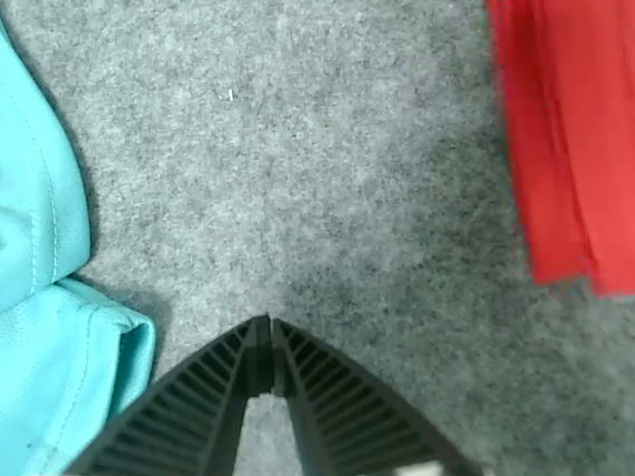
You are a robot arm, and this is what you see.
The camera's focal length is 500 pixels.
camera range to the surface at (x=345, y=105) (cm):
15.5
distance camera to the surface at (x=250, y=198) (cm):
15.3
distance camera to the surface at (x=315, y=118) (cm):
15.5
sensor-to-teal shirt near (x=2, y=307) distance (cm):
14.3
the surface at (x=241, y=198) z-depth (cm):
15.4
